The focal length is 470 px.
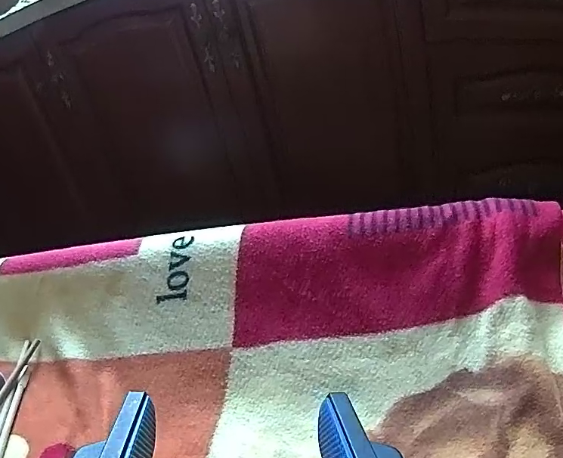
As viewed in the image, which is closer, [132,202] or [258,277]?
[258,277]

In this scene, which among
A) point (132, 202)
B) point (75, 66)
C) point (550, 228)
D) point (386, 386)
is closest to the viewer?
point (386, 386)

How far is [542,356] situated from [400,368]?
0.307 feet

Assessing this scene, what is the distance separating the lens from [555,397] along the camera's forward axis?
0.23 metres

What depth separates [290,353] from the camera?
1.008 feet

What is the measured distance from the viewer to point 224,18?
866mm

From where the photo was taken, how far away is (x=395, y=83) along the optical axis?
0.91 meters

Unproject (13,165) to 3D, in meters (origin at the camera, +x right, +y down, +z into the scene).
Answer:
(-0.721, -0.194, 1.116)

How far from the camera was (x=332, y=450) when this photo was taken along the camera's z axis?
0.332ft

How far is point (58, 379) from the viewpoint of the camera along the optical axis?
1.094ft

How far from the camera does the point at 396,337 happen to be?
11.68 inches

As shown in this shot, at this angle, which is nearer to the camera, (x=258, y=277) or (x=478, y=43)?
(x=258, y=277)

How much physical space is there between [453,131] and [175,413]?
869 millimetres

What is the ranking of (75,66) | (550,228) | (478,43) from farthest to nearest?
1. (75,66)
2. (478,43)
3. (550,228)

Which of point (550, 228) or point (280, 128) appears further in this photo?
point (280, 128)

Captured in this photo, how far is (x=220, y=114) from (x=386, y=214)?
73.2 centimetres

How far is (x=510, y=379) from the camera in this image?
9.84 inches

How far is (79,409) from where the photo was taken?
30.7cm

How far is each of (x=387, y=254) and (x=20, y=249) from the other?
1.33 metres

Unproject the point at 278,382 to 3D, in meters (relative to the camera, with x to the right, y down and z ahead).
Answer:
(-0.001, 0.101, 0.297)

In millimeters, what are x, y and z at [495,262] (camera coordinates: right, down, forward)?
(147, 19, 297)

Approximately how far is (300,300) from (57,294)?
21.3 centimetres

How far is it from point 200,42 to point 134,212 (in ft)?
1.66
